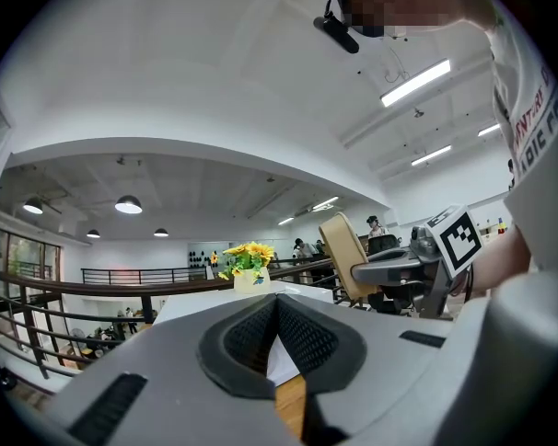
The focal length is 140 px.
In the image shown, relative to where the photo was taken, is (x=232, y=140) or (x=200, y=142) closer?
(x=200, y=142)

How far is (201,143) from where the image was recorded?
1.023 m

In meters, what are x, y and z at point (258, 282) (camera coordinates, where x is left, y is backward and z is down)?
(0.058, -0.370, 0.169)

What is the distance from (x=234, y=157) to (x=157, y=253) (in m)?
5.539

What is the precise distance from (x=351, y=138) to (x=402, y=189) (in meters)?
2.925

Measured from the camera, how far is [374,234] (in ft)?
8.342

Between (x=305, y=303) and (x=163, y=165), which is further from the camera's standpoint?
(x=163, y=165)

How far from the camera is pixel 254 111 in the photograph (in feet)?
5.057

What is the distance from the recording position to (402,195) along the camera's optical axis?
3875mm

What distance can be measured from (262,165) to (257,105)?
1.030 metres

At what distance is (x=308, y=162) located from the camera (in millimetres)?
1823

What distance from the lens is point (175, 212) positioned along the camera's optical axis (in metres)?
4.776

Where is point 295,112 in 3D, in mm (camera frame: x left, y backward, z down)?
(-289, -2102, -1967)

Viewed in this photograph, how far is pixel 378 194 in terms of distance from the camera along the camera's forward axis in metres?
3.469

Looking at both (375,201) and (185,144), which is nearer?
(185,144)

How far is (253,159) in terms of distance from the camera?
4.467 feet

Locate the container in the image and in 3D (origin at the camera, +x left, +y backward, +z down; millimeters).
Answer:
[339, 257], at (-99, -215, 56)

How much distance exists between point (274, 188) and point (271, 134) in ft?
9.937
